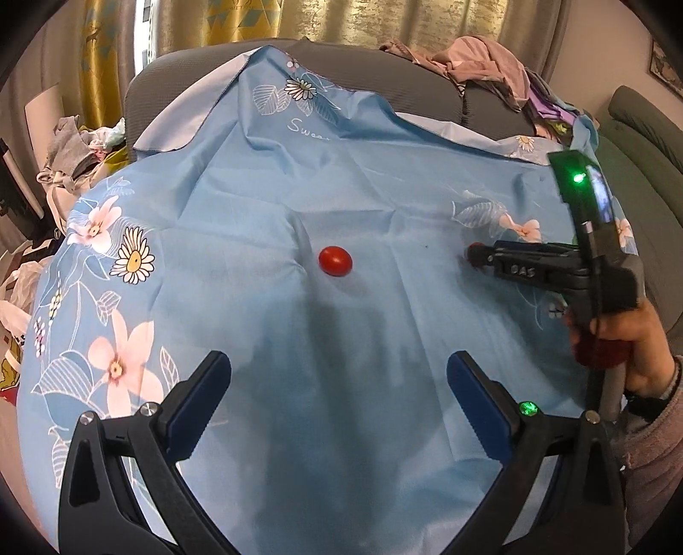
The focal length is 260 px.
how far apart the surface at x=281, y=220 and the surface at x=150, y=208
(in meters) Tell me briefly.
The surface at x=281, y=220 and the surface at x=150, y=208 sit about 0.17 m from each other.
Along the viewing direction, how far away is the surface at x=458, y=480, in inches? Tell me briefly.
In this image, the depth of the surface at x=458, y=480 is roughly 5 in.
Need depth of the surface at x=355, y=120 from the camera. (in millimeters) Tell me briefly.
The camera is separated from the surface at x=355, y=120 by 425 mm.
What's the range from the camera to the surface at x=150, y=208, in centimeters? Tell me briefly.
The surface at x=150, y=208 sits 23 cm from the camera.
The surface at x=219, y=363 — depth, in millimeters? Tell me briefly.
Measured from the camera, the surface at x=219, y=363 is 98 mm away.
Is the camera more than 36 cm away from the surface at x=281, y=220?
nope
